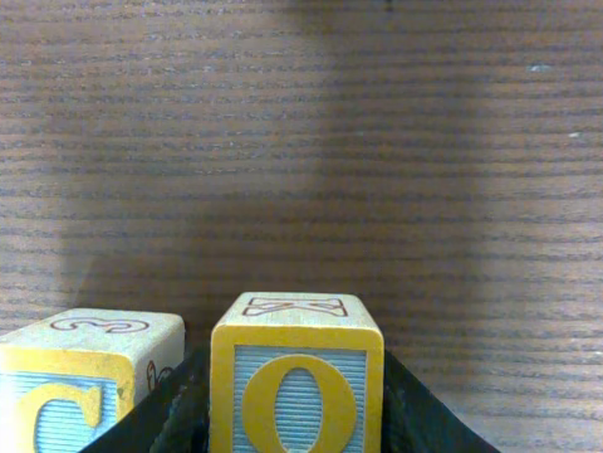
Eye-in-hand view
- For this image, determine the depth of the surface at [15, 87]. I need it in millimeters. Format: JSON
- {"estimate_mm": 98}
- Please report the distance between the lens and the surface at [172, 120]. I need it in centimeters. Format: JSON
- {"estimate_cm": 9.8}
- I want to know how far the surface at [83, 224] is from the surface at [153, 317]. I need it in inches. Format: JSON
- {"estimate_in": 1.2}
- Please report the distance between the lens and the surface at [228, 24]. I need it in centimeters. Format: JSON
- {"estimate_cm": 9.7}
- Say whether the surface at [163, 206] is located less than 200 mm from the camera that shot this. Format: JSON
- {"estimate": true}
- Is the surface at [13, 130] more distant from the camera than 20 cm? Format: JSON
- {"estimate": false}
